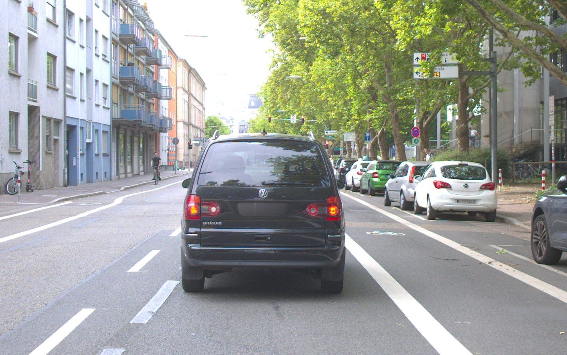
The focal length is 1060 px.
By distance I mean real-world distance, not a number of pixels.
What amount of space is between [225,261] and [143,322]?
3.76 ft

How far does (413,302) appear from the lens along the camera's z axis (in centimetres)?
1104

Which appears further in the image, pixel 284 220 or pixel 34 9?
pixel 34 9

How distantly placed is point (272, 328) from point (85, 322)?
1705mm

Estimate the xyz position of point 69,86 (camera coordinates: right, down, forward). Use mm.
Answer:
(-9770, -4108, 48211)

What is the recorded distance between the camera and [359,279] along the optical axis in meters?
12.9

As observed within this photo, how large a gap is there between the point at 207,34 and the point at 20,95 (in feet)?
75.5

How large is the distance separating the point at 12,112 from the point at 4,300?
92.2ft

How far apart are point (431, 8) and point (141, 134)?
134 feet

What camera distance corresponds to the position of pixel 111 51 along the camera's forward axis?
6077 cm

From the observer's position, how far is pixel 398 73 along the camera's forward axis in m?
66.8

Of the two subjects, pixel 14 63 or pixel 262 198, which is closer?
pixel 262 198

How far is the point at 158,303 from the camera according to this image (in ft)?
35.1

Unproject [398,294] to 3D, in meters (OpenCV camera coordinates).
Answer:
(1.27, 1.28, 11.66)

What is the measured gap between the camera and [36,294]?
37.2ft

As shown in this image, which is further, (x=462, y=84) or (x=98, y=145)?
(x=98, y=145)

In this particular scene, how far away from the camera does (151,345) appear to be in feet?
27.7

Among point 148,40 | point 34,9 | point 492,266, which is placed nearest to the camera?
point 492,266

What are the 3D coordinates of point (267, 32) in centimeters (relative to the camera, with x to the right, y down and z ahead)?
(-103, -953, 6996)

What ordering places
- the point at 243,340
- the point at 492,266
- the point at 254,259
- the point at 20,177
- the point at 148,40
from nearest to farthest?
1. the point at 243,340
2. the point at 254,259
3. the point at 492,266
4. the point at 20,177
5. the point at 148,40

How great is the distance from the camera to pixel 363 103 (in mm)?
79378

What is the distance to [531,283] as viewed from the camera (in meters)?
13.0

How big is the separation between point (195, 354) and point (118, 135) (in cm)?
5676
